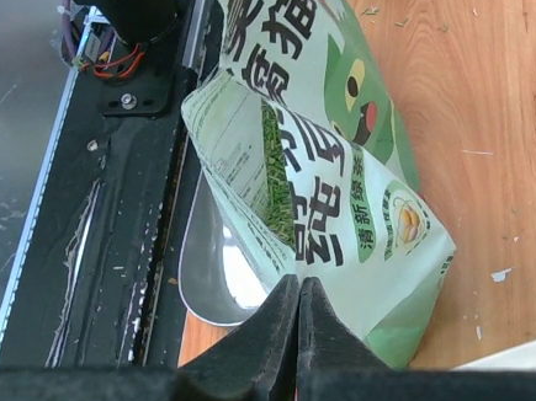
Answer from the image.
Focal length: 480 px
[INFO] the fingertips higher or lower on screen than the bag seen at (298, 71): lower
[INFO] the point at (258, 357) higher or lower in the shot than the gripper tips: lower
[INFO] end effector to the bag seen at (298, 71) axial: 3.6 inches
